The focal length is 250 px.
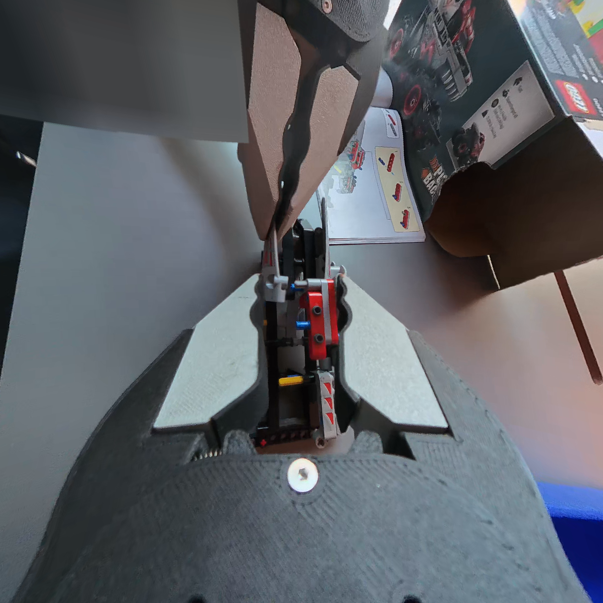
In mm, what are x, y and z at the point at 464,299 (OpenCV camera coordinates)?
(190, -2, 294)

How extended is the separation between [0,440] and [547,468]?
0.470 m

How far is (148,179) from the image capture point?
236 millimetres

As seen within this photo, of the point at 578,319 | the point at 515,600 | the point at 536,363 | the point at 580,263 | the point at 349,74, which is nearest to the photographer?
the point at 515,600

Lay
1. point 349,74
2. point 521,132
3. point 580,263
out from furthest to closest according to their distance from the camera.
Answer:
point 580,263 → point 521,132 → point 349,74

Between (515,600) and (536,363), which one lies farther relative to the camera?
(536,363)

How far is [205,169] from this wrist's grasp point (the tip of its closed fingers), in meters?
0.182

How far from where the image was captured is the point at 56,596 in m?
0.037

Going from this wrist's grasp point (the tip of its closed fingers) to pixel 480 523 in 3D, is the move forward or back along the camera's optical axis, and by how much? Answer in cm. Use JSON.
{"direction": "back", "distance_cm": 10.9}

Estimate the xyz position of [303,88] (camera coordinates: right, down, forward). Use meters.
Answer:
(0.001, -0.121, 0.144)

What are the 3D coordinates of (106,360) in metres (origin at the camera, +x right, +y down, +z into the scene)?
(-0.147, 0.044, 0.191)

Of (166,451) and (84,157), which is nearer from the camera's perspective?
(166,451)

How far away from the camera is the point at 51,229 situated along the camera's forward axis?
8.04 inches

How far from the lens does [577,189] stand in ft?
0.752

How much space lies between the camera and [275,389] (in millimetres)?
185

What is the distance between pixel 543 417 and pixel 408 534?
0.355 meters

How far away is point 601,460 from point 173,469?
453mm

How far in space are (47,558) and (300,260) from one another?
16.7cm

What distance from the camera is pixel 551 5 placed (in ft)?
0.724

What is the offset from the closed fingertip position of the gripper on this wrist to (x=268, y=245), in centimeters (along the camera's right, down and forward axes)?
(-2.0, -2.1, 0.5)

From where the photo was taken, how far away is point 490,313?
29.9cm

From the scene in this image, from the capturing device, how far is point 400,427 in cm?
6.3

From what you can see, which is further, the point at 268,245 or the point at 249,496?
the point at 268,245

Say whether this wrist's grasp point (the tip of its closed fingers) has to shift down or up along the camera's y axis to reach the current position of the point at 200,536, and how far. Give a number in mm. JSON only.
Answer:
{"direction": "down", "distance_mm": 53}

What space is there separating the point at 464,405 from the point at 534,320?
346 millimetres

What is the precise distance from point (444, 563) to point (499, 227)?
36.9 cm

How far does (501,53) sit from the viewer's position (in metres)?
0.209
